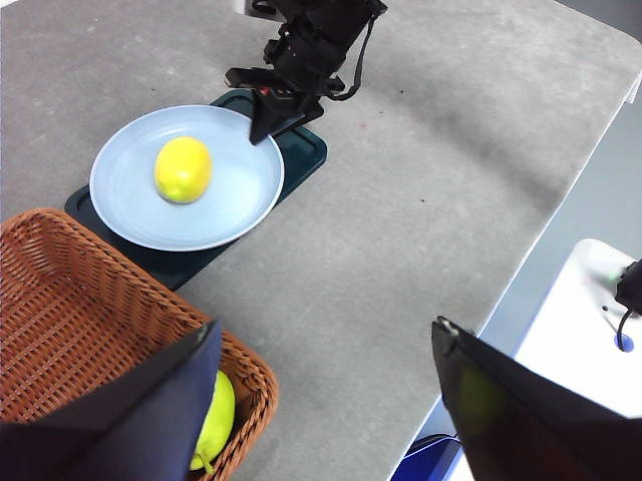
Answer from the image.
the basket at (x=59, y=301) range from camera: 43.2 cm.
the lemon left/right of gripper: Left.
the plate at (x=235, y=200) offset from gripper (L/R): 10.6 cm to the left.
